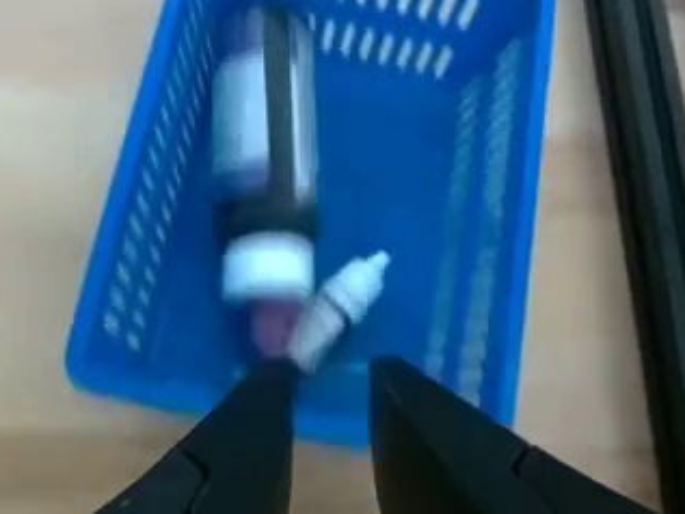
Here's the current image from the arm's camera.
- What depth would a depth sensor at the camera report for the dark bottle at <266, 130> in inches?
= 8.7
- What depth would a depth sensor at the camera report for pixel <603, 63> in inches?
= 11.4
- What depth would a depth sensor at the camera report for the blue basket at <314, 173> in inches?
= 8.8
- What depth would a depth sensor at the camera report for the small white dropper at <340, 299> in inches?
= 9.0
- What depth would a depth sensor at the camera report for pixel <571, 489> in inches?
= 2.7
